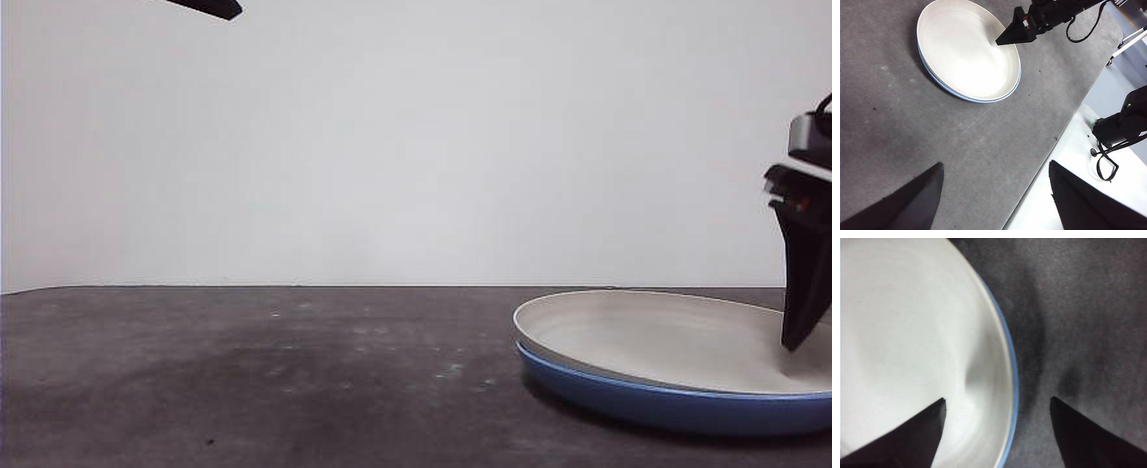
remaining end effector advance to the black stand located at (1118, 130)? Give it in cm.
That'd be 30.1 cm.
the white plate located at (965, 47) less than 20 cm from the end effector fingertips
Write 1 for yes and 0 for no.
0
Where's the black stand located at (1118, 130) relative to the claw, left or right?
Right, no doubt.
